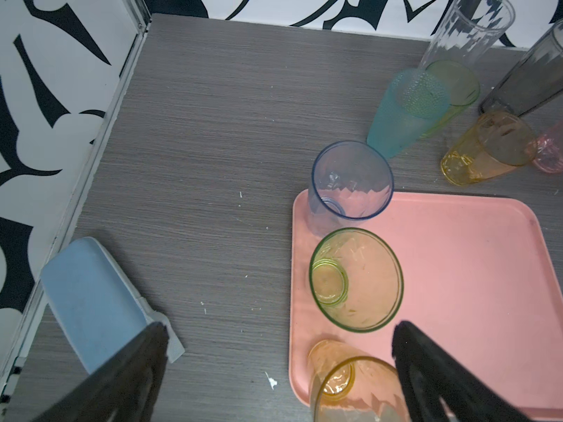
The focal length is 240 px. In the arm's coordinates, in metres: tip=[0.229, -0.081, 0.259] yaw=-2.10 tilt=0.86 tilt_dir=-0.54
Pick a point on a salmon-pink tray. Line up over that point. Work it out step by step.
Salmon-pink tray: at (481, 289)
Going straight down, the gripper lands at: (271, 314)
Error right in the image ~ 0.305 m
Error up in the image ~ 0.030 m
Image right, in the arm's axes = (cos(yaw), sin(yaw)) = (cos(-2.10), sin(-2.10)) = (-0.505, -0.863)
Image up, in the arm's axes = (-sin(yaw), cos(yaw)) = (0.863, -0.505)
Move = error right * image right + error up * image up = 0.305 * (-0.505, -0.863) + 0.030 * (0.863, -0.505) = (-0.128, -0.278) m
New position = tip + move = (0.229, -0.081) + (-0.128, -0.278) = (0.101, -0.359) m
Length of the move = sqrt((-0.128)**2 + (-0.278)**2) = 0.306 m
Lined up already (within 0.02 m)? 0.306 >= 0.02, so no
